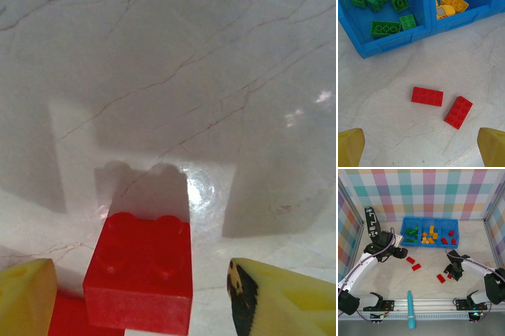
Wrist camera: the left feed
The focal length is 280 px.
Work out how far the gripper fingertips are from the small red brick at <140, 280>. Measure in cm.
1.4 cm

